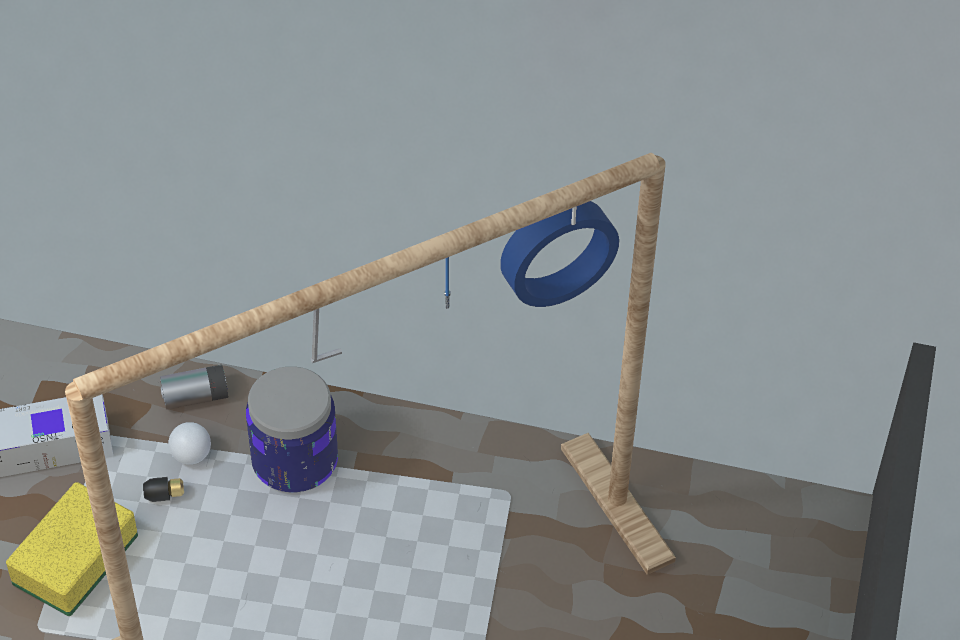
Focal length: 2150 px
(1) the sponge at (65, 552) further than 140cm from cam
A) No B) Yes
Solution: B)
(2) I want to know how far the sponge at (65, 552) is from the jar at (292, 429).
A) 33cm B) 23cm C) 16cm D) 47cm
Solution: B)
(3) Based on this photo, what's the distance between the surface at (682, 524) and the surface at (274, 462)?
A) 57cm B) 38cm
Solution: B)
